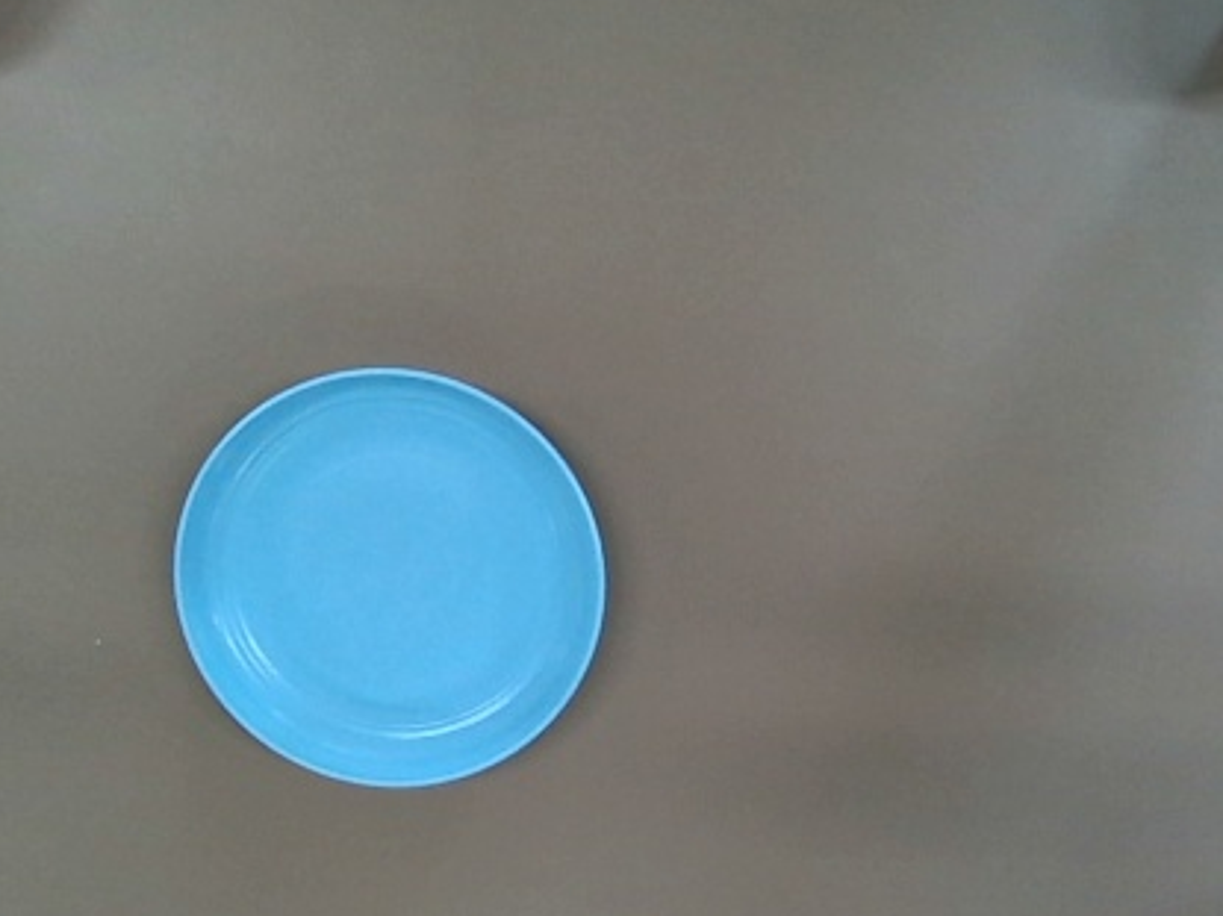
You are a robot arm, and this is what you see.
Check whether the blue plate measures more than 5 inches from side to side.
Yep.
